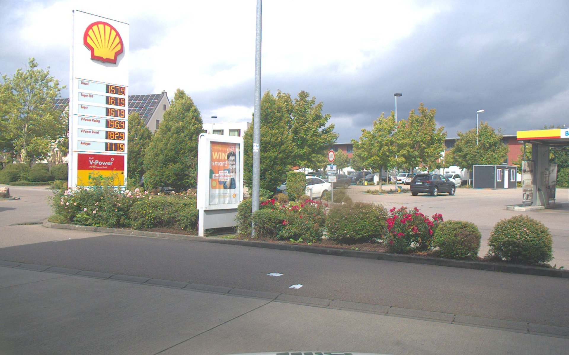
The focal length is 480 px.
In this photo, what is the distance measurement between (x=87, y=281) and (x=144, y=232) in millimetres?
5564

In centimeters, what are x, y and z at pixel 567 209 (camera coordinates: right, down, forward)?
(1395, 169, 2403)

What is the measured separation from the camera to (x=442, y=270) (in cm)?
839

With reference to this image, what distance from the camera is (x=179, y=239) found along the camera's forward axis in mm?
12096

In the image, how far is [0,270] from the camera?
8299 millimetres

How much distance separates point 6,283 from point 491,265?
7.80 meters

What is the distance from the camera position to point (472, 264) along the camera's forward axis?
8.43m

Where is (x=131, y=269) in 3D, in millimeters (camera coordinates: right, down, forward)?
(-2642, 1526, 8032)

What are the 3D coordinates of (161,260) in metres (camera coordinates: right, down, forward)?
(-2.42, 1.55, 9.07)

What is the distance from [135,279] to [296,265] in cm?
278

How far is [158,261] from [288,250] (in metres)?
2.74

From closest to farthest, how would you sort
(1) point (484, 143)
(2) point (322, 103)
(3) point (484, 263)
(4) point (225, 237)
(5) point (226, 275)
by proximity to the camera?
(5) point (226, 275), (3) point (484, 263), (4) point (225, 237), (2) point (322, 103), (1) point (484, 143)

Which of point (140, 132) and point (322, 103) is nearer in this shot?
point (322, 103)

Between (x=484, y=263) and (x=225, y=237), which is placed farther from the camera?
(x=225, y=237)

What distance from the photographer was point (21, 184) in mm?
51836

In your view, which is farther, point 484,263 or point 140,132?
point 140,132

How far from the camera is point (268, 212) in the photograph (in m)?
11.6

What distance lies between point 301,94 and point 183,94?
8.43 m

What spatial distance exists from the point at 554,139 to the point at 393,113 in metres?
16.5

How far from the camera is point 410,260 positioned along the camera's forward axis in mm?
9025

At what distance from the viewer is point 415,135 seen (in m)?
41.6

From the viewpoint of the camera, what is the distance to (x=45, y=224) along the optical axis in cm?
1621

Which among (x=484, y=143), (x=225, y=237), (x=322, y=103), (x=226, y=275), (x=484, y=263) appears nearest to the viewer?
(x=226, y=275)
